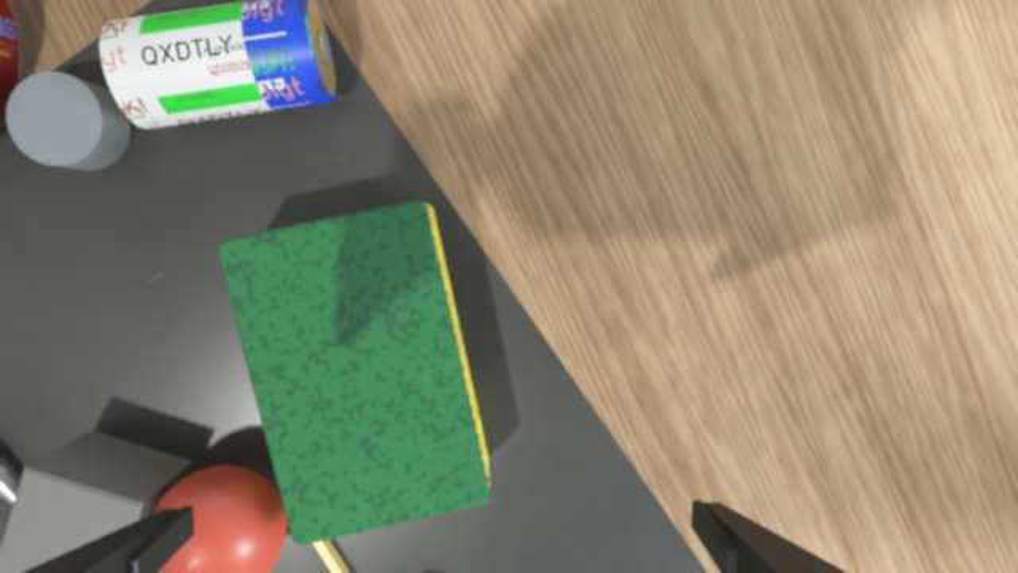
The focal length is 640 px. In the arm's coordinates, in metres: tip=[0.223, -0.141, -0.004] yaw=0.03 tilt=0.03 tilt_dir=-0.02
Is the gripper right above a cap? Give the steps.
Cap: at (67, 121)
Going straight down, the gripper lands at: (454, 416)
Gap right in the picture: about -0.121 m
Gap up in the picture: about 0.093 m
Picture right, in the arm's axes = (cos(yaw), sin(yaw)) = (cos(0.03), sin(0.03)) = (1.000, 0.030)
Picture up, in the arm's axes = (-sin(yaw), cos(yaw)) = (-0.030, 1.000)
Move = gap right * picture right + gap up * picture up = -0.121 * (1.000, 0.030) + 0.093 * (-0.030, 1.000) = (-0.124, 0.089) m
Goal = tip + move = (0.223, -0.141) + (-0.124, 0.089) = (0.099, -0.052) m
Distance to move = sqrt((-0.124)^2 + 0.089^2) = 0.153 m
Lined up (within 0.02 m)? 0.153 >= 0.02, so no
